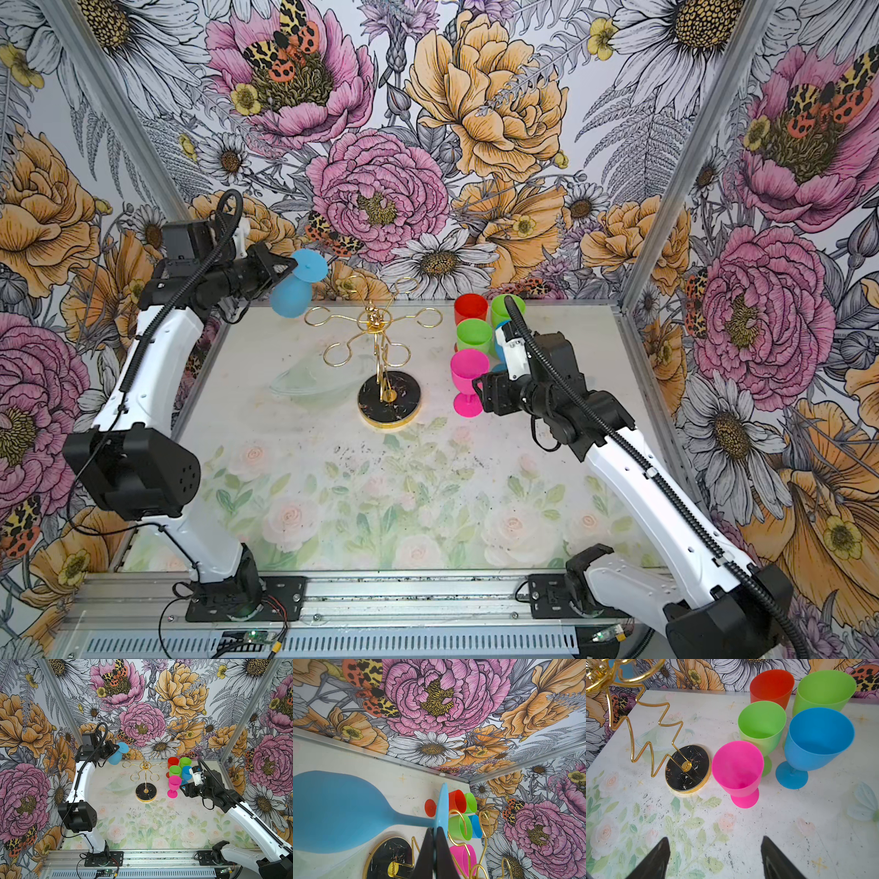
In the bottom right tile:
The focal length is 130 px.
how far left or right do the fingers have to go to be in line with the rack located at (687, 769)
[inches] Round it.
Left 3 in
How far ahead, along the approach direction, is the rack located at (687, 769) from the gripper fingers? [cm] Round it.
30 cm
